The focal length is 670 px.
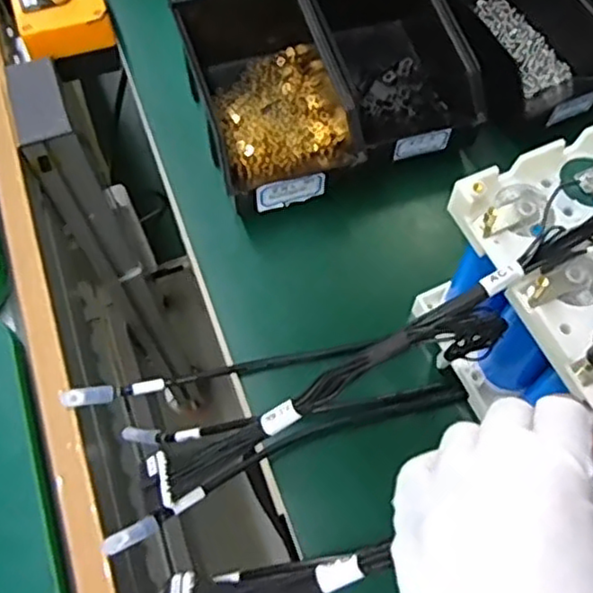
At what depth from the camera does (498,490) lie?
0.775 ft

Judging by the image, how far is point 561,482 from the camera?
233mm

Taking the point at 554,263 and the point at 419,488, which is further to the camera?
the point at 554,263

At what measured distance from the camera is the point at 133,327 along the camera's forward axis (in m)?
0.827

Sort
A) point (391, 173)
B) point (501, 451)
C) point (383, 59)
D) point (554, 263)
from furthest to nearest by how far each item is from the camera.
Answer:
point (383, 59) > point (391, 173) > point (554, 263) > point (501, 451)

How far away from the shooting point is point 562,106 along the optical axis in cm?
51.3

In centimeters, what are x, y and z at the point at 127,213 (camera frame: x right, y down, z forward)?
(-18.5, -9.3, 74.8)

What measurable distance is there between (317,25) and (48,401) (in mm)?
323

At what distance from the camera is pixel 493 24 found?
1.934 feet

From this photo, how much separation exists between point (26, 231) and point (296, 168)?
0.201 m

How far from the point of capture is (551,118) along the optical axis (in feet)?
1.686

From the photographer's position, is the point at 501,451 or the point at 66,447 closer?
the point at 501,451

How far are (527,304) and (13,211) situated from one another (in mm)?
345

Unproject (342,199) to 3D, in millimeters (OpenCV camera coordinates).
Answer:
(36, -75, 510)

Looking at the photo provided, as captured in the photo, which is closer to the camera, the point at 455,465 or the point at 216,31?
the point at 455,465

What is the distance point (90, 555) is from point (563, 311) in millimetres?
277

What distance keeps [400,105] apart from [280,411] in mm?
301

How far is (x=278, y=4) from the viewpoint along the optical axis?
0.591m

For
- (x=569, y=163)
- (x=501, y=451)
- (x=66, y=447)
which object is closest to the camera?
(x=501, y=451)

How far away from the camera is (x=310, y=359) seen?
462 mm

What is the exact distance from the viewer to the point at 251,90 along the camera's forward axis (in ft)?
1.835

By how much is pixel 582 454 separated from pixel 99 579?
26.1 cm

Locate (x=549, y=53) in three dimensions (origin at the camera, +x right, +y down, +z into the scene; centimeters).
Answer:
(22.4, -21.6, 56.8)
